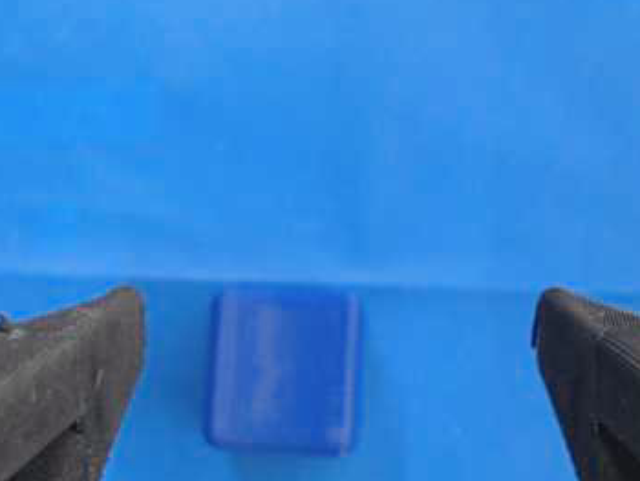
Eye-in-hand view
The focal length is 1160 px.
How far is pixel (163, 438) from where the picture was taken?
33.8 centimeters
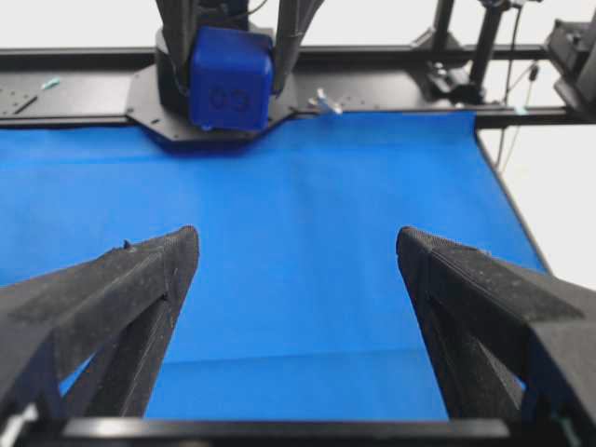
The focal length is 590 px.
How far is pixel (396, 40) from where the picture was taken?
93.6 centimeters
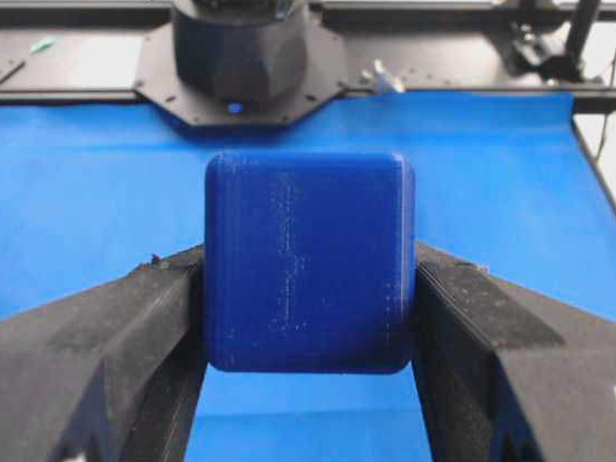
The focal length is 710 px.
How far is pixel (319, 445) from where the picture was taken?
44.6 centimeters
